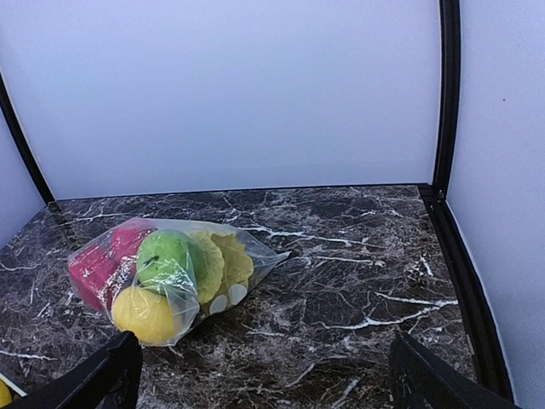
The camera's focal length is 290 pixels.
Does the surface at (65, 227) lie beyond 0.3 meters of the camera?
Yes.
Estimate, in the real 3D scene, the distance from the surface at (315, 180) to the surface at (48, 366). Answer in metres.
Approx. 0.62 meters.
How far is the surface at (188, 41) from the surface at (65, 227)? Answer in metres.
Approx. 0.56 meters.
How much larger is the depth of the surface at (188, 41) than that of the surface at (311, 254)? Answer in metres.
Approx. 0.07 meters.
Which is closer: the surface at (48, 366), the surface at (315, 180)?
The surface at (48, 366).
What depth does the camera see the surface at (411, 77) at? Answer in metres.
Approx. 0.47 meters.
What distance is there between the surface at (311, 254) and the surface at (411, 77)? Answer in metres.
Approx. 0.38 meters.
